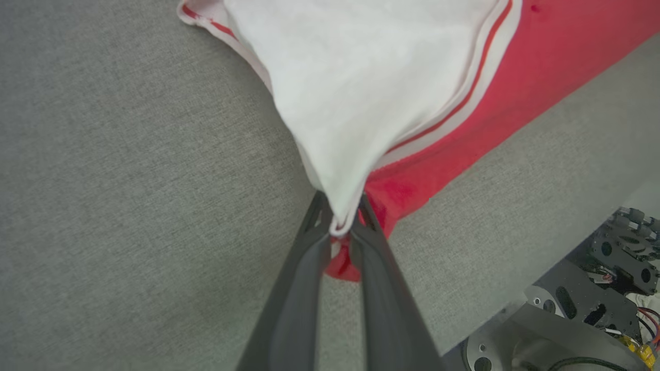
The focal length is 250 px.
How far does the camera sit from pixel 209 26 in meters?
0.138

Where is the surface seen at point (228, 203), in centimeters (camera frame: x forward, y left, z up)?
(13.8, 5.5, -1.4)

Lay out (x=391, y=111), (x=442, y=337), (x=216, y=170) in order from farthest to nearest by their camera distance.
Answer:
1. (x=442, y=337)
2. (x=216, y=170)
3. (x=391, y=111)

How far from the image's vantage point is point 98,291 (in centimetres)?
12.5

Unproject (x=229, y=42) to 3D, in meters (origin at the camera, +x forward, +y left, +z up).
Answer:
(0.139, 0.055, 0.075)

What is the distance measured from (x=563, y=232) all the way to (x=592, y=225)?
3.4 centimetres

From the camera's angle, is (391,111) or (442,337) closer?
(391,111)

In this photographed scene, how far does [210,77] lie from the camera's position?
140 millimetres

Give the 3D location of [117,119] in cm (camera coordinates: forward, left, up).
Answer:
(13.1, 11.4, 3.1)

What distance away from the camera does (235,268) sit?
0.137m

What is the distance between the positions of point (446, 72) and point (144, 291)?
0.631 feet

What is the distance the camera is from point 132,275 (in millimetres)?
129

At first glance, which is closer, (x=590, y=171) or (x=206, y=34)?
(x=206, y=34)

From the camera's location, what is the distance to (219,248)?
0.447 feet

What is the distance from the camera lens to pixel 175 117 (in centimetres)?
13.6

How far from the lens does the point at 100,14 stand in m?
0.135

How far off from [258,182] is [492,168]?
152 mm

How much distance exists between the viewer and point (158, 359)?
12.9 cm

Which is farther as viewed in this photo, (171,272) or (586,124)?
(586,124)

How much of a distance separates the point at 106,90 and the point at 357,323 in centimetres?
19.5

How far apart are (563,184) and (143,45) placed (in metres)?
0.294

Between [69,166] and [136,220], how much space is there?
0.045 m

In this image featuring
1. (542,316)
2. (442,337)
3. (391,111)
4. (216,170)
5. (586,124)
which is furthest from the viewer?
(542,316)
